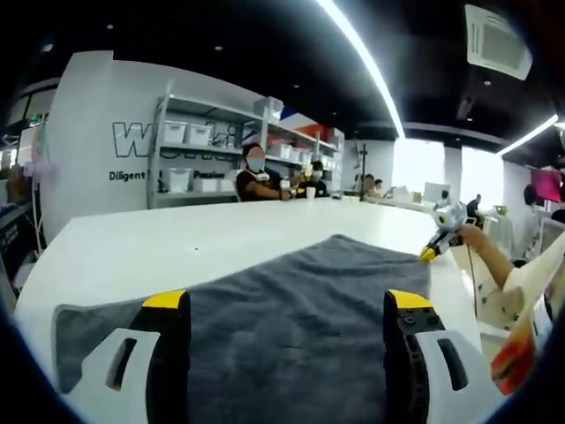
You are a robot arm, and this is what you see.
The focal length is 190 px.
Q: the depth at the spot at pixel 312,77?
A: It's 2769 mm away.
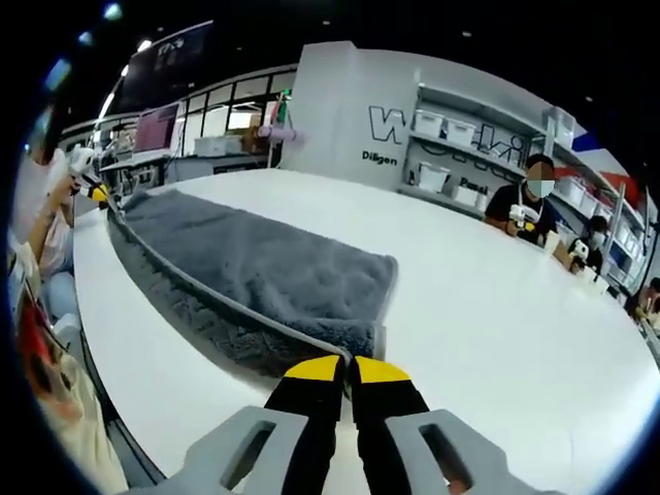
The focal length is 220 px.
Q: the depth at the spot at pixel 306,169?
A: It's 2793 mm away.
